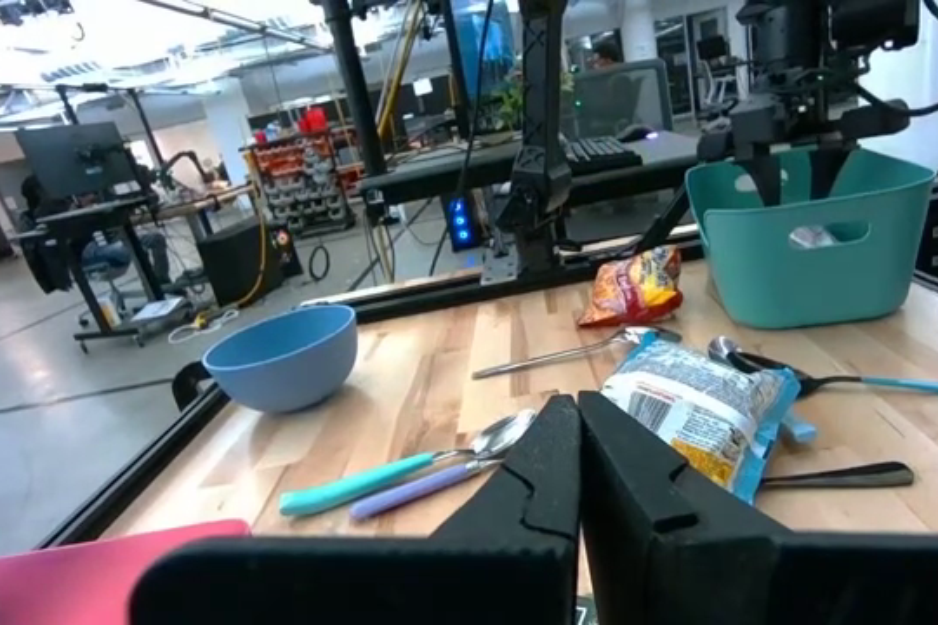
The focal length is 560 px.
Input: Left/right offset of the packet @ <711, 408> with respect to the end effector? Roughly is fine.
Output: 99 millimeters to the right, approximately.
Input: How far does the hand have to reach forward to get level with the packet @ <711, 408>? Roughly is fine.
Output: The packet @ <711, 408>: 192 millimeters.
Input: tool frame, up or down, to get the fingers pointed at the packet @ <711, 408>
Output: You'd move down.
